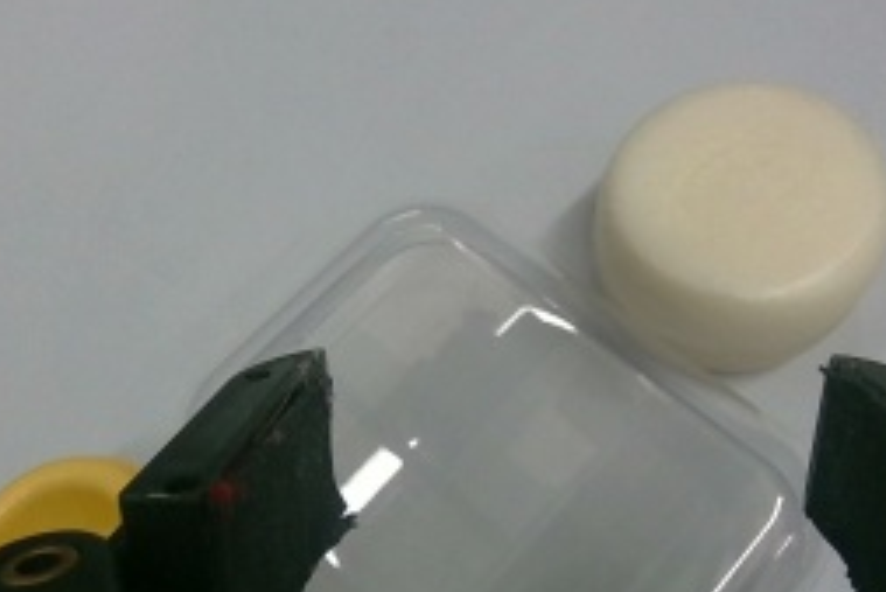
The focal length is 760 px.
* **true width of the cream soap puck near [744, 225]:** 6cm
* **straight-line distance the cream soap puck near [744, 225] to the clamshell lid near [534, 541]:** 8cm
